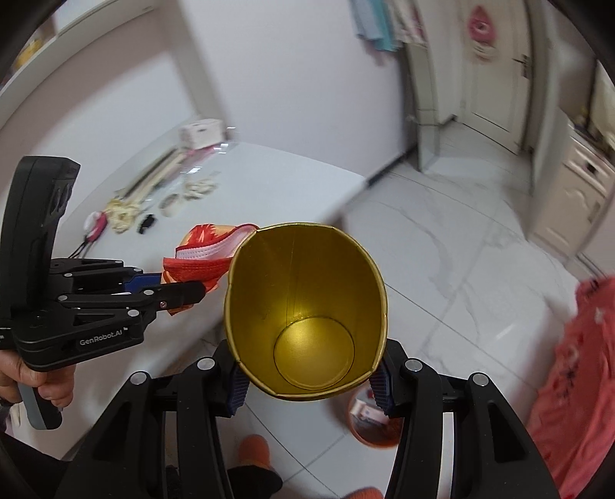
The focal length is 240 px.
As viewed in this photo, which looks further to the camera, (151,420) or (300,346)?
(300,346)

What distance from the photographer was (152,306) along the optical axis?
122 mm

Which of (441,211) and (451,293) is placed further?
(441,211)

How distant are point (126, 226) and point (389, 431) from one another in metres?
0.970

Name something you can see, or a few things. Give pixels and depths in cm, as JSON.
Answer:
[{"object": "orange trash bin", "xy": [371, 422], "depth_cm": 65.8}]

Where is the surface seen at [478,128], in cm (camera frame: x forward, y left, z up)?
(174.8, -183.8, 141.9)

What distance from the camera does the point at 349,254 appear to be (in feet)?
0.334

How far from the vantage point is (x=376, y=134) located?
123.5 cm

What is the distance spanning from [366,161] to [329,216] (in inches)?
46.67

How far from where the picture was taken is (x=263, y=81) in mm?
664

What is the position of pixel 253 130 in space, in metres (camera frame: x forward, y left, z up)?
(0.762, 0.196, 0.474)

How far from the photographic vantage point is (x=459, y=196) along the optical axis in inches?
49.28

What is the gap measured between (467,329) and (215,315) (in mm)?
967

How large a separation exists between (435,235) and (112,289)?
1.294 meters

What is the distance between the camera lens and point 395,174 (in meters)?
1.506

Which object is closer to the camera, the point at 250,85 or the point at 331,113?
the point at 250,85

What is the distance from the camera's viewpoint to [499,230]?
1.030 metres

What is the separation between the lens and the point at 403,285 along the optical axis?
993mm
